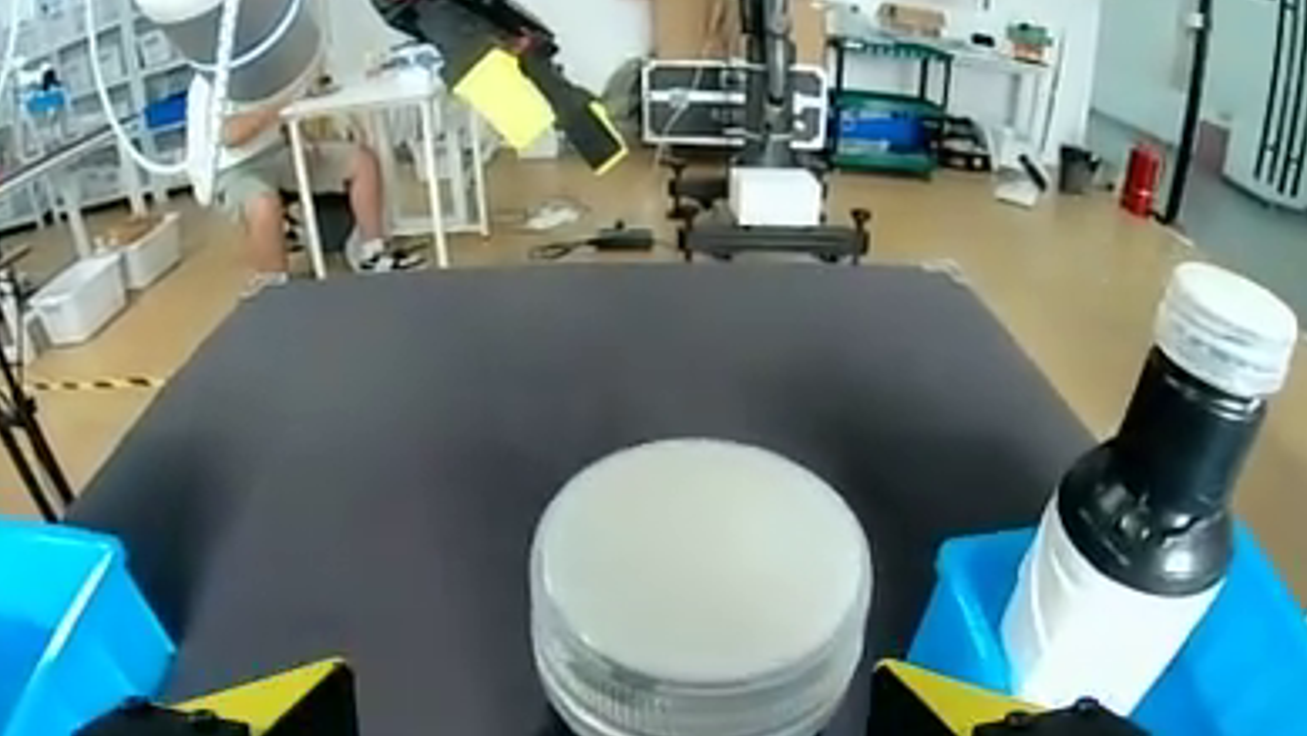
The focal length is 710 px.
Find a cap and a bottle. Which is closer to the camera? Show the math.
Cap: pixel (700, 573), depth ≈ 7.6 cm
Bottle: pixel (1133, 549), depth ≈ 15.6 cm
Depths: 7.6 < 15.6
Closer to the camera: cap
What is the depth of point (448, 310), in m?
0.560
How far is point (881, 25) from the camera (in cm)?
355.8
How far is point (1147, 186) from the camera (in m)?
3.146
